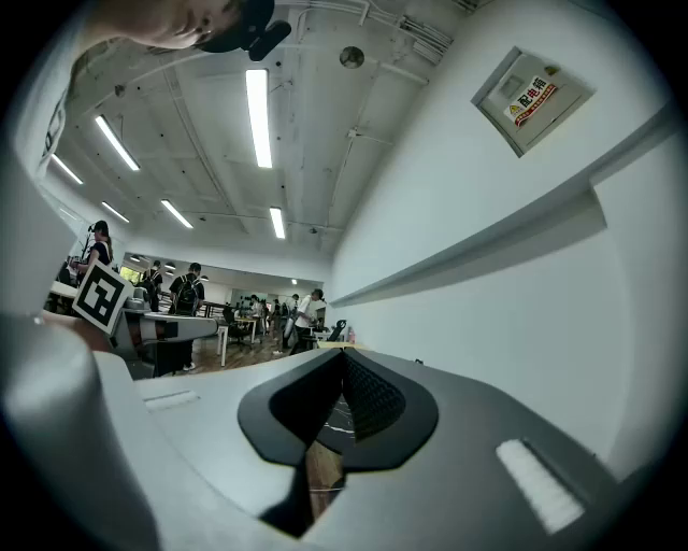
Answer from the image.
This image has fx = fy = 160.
1. Which sits in front relative to the camera, point 231,286 or point 304,164?
Point 304,164.
2. Work out whether point 340,315 or point 402,349 is the more distant one.
Point 340,315.
3. what depth is point 388,122 at
4.6 ft.
4. Calculate the distance from point 231,286 to point 340,315.
12.7 ft.
5. Judging from the image, how far is point 388,122 from point 304,164?
4.7 ft.
